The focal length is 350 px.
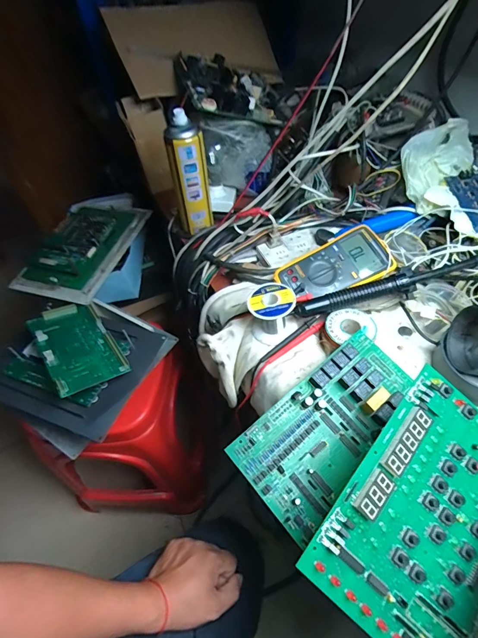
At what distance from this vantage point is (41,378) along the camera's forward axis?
64.3cm

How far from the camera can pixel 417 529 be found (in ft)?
0.98

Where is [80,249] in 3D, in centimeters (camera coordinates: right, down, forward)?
(-35.5, -15.6, 77.5)

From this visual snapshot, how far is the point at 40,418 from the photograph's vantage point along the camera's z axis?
62.4cm

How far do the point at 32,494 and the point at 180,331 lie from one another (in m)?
0.68

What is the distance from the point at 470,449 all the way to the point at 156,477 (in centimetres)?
70.4

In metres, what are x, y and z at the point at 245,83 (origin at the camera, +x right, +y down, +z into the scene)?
(0.013, -0.492, 0.724)

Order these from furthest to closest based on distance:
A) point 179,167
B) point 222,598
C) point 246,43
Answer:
point 246,43 → point 179,167 → point 222,598

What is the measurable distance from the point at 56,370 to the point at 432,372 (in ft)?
1.84

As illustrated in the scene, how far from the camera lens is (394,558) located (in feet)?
0.94

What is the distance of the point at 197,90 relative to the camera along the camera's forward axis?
652 millimetres

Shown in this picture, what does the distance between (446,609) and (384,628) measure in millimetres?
57

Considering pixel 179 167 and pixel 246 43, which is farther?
pixel 246 43

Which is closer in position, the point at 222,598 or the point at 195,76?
the point at 222,598

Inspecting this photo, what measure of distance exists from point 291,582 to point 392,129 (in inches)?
39.22

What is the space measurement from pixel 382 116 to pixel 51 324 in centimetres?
72.1

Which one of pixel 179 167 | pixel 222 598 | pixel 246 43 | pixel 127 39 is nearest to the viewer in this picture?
pixel 222 598

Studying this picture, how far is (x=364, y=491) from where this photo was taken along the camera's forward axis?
29.4 cm

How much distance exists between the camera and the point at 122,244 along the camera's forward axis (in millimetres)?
796

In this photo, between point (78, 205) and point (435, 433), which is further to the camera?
point (78, 205)

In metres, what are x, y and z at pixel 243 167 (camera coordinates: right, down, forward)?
(0.009, -0.311, 0.709)

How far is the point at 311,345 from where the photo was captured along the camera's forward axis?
0.48 m

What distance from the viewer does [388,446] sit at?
1.011 ft
